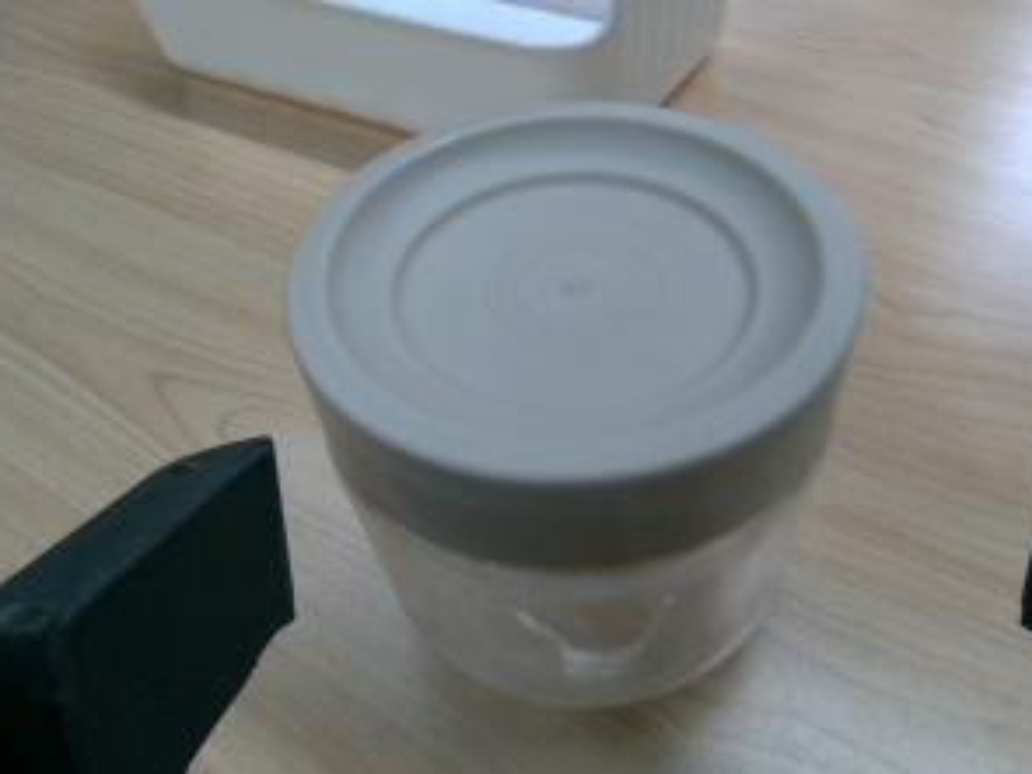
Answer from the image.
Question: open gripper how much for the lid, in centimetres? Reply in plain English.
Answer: The real-world width of the lid is close to 7.0 cm.

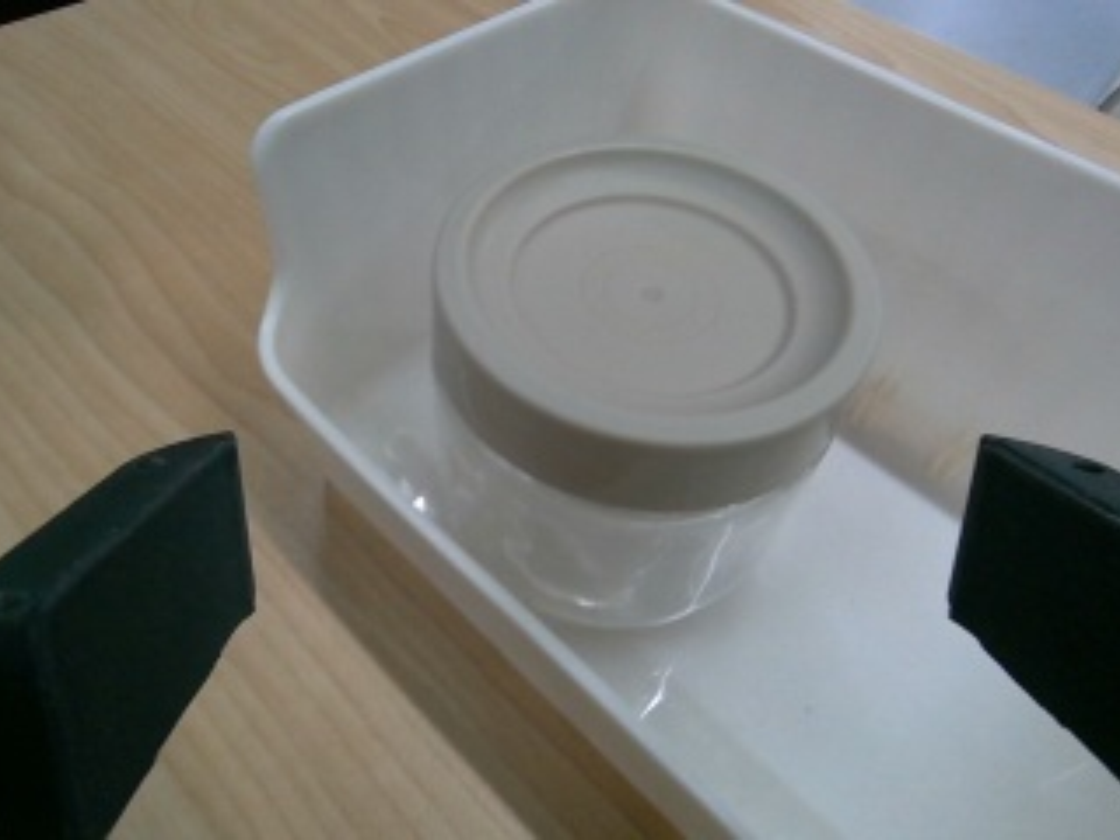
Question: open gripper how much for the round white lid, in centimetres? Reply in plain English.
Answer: The real-world width of the round white lid is close to 7.2 cm.

